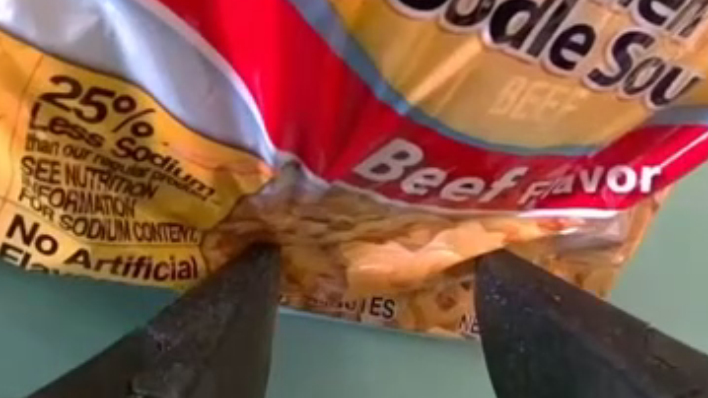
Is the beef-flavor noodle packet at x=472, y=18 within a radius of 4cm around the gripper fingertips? No
